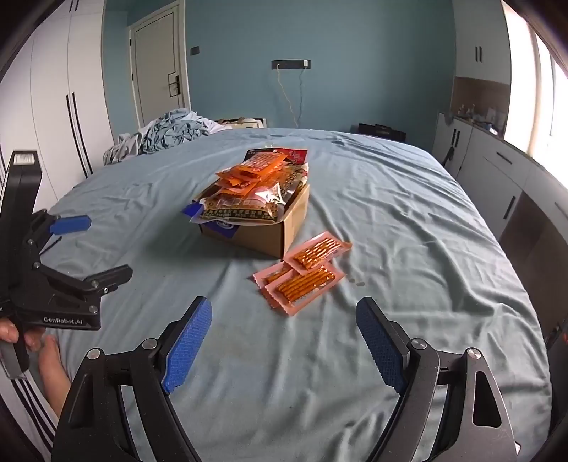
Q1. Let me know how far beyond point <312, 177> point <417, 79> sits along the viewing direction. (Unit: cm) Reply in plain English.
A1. Relative to point <312, 177>, point <417, 79> is further back by 55.6cm.

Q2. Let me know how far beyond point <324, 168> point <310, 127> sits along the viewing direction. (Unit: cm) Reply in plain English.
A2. Relative to point <324, 168>, point <310, 127> is further back by 110.7cm.

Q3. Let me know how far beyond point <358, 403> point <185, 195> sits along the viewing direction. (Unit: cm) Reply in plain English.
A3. Relative to point <358, 403>, point <185, 195> is further back by 36.0cm.

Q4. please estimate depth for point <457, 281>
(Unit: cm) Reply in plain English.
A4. The depth of point <457, 281> is 29.2cm.

